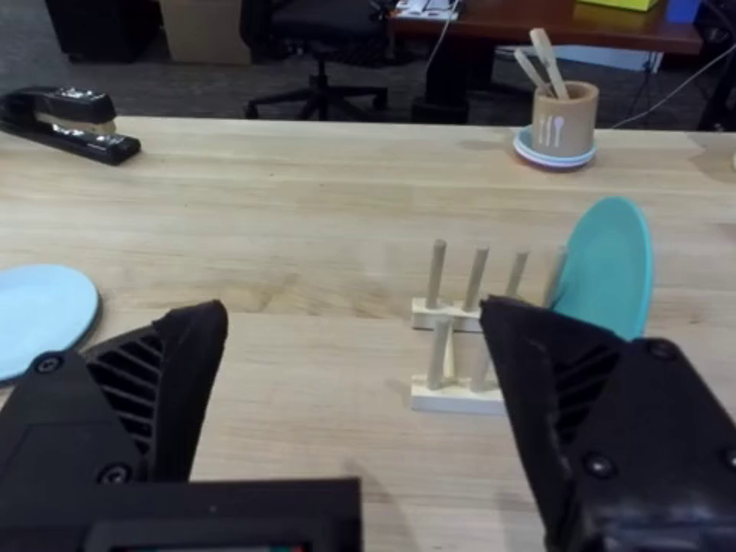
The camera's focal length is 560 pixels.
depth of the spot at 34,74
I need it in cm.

305.8 centimeters

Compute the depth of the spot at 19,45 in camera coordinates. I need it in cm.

339.7 centimeters

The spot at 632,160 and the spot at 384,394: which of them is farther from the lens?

the spot at 632,160

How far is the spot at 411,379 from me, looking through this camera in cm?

36.0 centimeters

